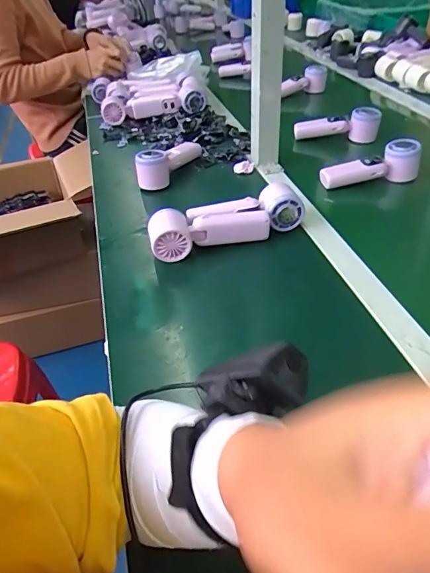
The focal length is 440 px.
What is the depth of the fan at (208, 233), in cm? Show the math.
Opposite edges: (148, 235), (269, 235)
True span ≈ 17.3 cm
Apparent span = 269 − 148 = 121 px
Distance from the camera = focal length × true span / apparent span = 440 × 17.3 / 121 = 62.9 cm
